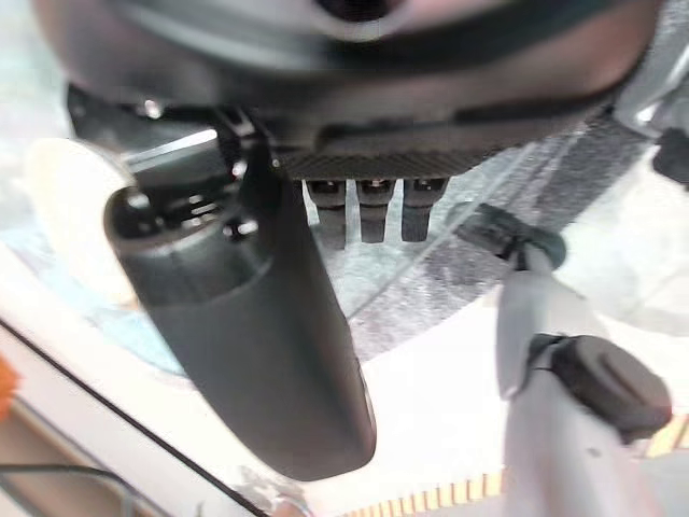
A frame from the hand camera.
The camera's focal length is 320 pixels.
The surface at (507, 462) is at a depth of 8.8 inches.
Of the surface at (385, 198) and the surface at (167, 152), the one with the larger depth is the surface at (385, 198).
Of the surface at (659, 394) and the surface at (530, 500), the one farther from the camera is the surface at (659, 394).
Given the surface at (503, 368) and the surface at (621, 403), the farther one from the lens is the surface at (503, 368).
